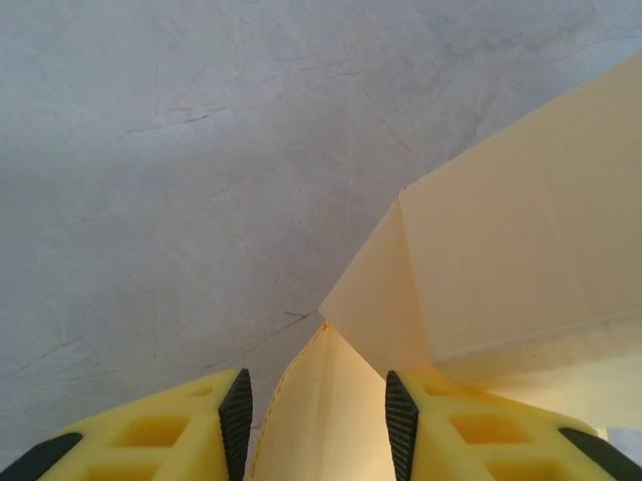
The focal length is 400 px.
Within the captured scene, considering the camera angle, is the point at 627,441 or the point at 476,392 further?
the point at 627,441

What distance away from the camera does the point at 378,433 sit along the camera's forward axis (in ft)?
0.449

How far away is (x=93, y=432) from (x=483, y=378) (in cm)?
6.7

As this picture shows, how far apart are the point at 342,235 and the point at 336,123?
47mm

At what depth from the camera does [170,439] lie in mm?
70

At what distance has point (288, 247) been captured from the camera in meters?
0.145

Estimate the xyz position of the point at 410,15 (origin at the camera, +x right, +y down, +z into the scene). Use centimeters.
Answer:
(4.7, -11.0, 19.0)

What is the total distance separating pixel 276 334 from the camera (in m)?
0.138

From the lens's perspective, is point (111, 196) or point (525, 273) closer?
point (525, 273)

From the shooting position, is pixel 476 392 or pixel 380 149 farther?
pixel 380 149

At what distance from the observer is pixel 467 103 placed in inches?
7.78

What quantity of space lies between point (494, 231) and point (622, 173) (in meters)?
0.021

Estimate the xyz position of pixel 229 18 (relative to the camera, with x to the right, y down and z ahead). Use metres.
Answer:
(-0.033, -0.086, 0.149)

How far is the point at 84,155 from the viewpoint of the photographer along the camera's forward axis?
0.398 feet

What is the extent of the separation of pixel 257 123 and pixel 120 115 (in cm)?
4.6

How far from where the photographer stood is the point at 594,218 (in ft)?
0.202

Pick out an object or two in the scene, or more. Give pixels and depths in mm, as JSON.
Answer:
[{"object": "box", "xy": [522, 230], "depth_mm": 70}]

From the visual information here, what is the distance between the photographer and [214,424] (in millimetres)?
64
